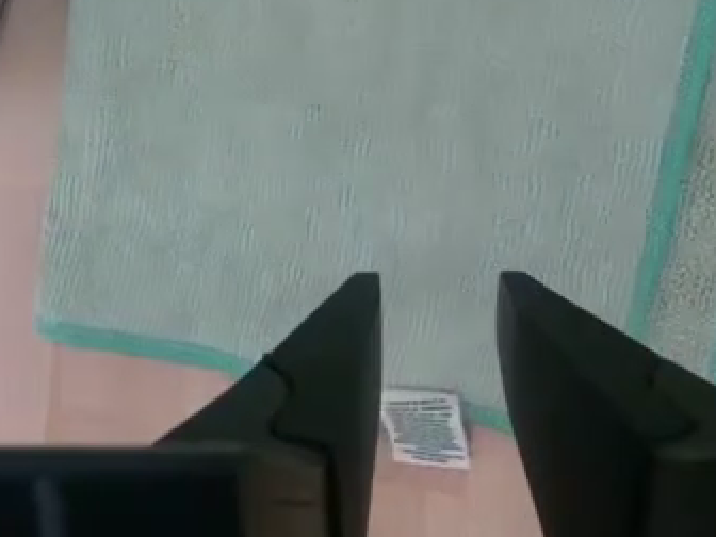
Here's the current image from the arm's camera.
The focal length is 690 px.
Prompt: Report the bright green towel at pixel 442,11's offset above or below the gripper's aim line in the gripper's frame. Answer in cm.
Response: 3.5 cm up.

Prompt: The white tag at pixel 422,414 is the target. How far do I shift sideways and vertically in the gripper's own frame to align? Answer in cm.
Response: 0.3 cm right, 8.2 cm down.

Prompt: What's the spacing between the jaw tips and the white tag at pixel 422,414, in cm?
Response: 11.3 cm.

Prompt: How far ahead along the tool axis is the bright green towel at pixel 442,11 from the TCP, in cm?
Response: 10.4 cm.

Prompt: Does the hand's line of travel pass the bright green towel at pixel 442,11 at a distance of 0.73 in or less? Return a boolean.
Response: False

